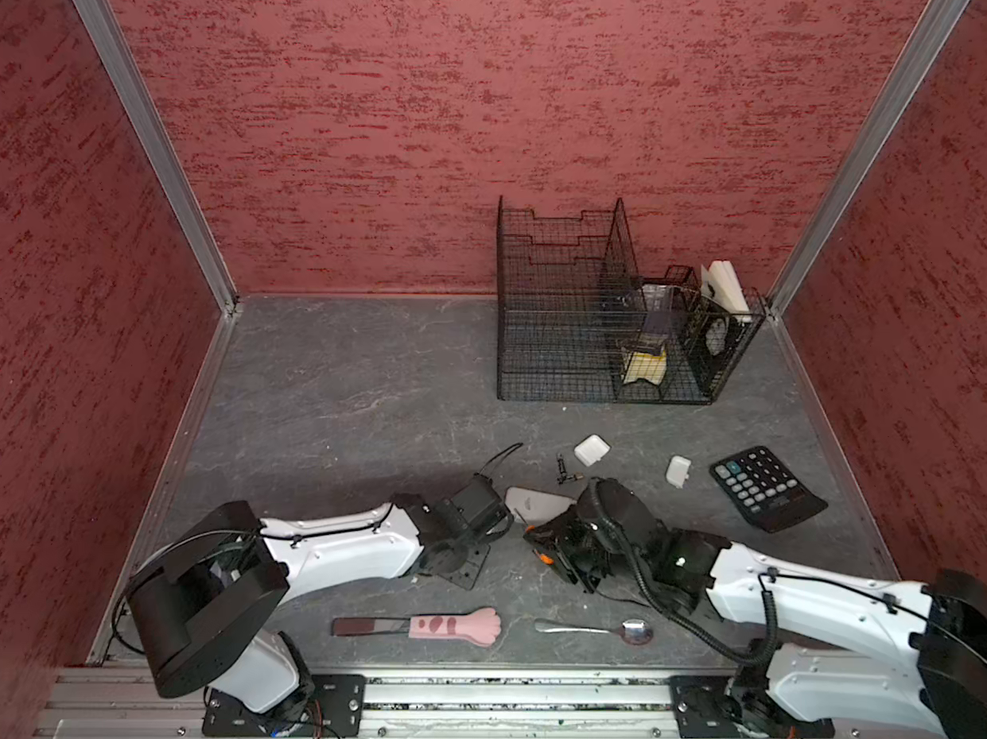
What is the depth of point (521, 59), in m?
0.878
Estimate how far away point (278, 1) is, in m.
0.820
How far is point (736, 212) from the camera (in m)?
1.112
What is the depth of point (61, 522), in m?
0.775
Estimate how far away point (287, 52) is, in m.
0.882
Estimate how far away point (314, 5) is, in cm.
82.5
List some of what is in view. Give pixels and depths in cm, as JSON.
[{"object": "white papers in basket", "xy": [719, 280], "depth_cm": 99.3}, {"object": "black wire basket", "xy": [577, 321], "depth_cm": 120.5}, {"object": "metal spoon", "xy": [635, 629], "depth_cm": 80.0}, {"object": "black calculator", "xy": [759, 482], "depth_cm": 94.4}, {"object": "pink cat paw knife", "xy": [483, 626], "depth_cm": 79.5}]
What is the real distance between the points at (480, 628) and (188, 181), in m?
0.914
